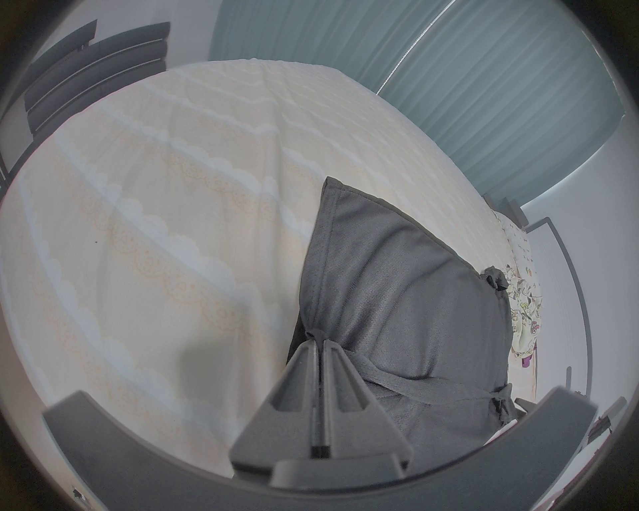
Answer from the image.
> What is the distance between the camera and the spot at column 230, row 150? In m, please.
0.141 m
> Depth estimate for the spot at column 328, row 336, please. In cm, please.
10.9 cm
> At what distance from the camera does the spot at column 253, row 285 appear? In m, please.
0.105 m
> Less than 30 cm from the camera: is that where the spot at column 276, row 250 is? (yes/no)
yes
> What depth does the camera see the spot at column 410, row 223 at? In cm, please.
20.4 cm
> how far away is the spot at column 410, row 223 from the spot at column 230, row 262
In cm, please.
20.5 cm
